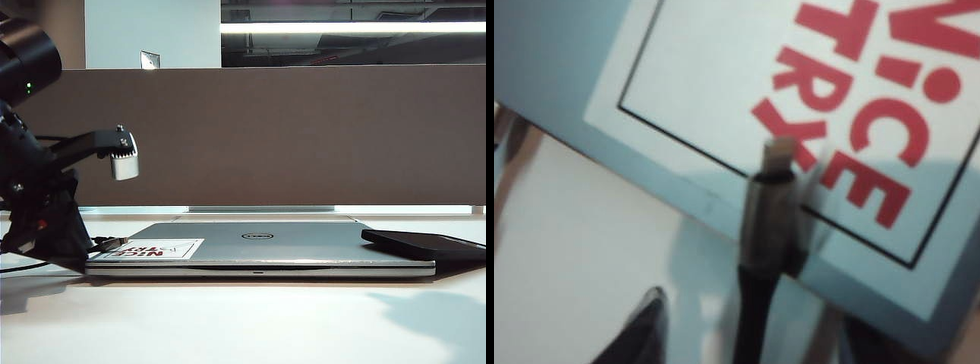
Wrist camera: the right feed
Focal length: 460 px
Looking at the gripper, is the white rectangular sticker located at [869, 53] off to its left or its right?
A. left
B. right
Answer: B
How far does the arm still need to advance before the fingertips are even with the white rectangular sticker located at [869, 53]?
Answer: 0.021m
